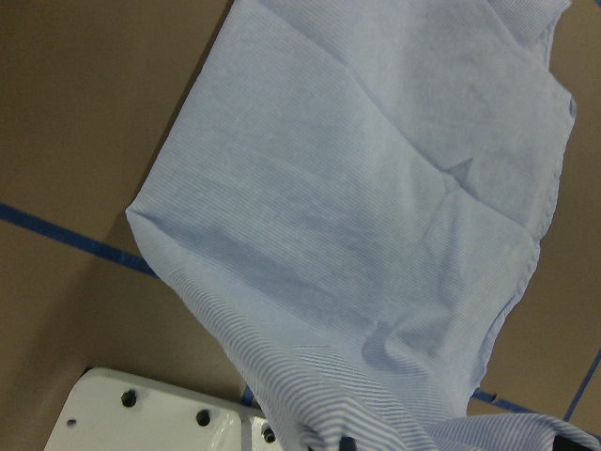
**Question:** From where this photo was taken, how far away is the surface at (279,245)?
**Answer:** ~33.6 centimetres

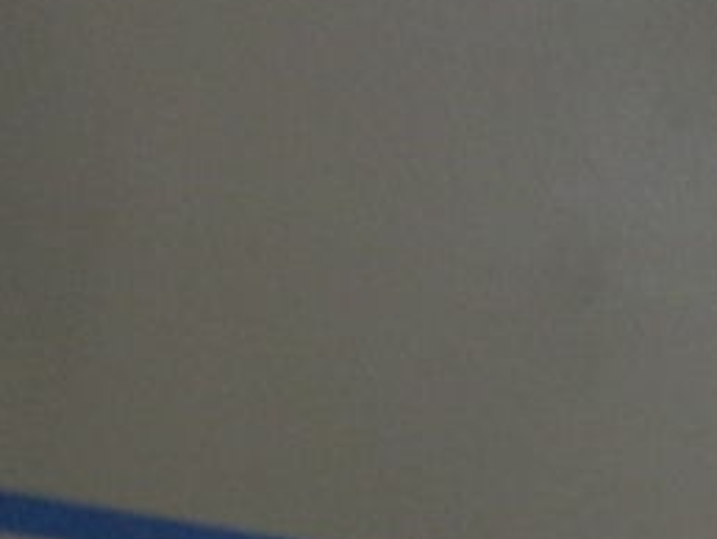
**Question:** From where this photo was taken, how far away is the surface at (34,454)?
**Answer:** ~30.3 centimetres

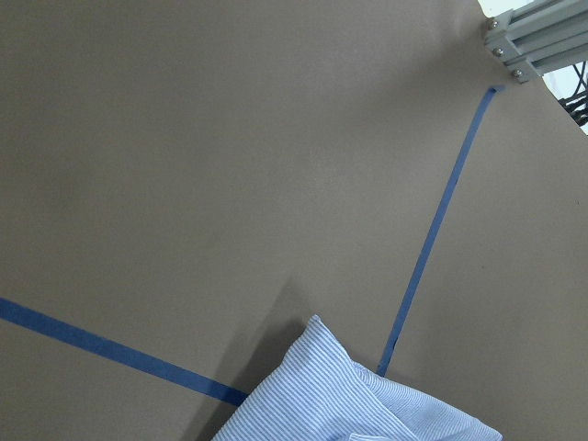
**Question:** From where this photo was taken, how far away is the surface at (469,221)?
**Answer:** ~39.5 centimetres

